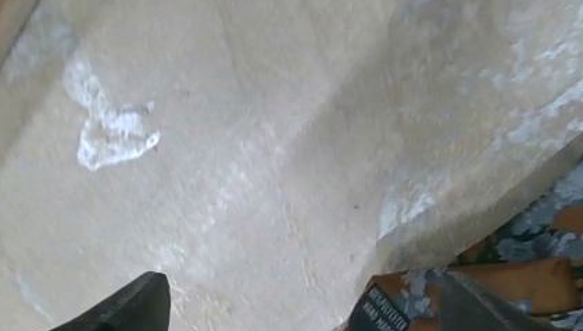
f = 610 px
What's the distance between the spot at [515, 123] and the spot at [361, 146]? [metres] 0.046 metres
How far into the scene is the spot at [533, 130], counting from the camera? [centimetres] 17.3 centimetres
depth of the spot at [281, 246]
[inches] 8.0 inches
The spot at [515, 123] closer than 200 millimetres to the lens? Yes
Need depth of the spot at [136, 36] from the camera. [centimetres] 19.7 centimetres
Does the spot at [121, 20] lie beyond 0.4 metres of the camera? No
